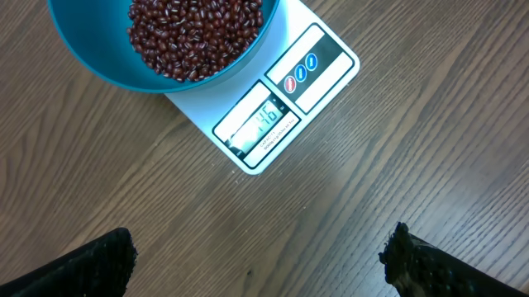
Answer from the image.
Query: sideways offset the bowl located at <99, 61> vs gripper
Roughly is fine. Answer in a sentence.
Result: Seen from the wrist camera, the bowl located at <99, 61> is offset from the fingertips by 12 centimeters to the left.
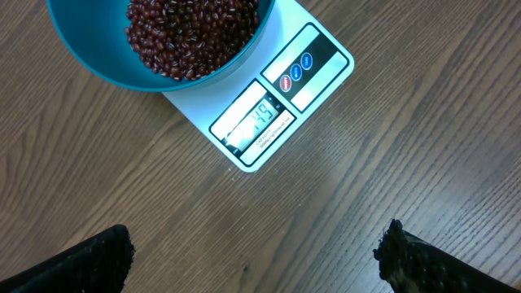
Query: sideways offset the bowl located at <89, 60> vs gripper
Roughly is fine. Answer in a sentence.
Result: Seen from the wrist camera, the bowl located at <89, 60> is offset from the fingertips by 12 centimeters to the left.
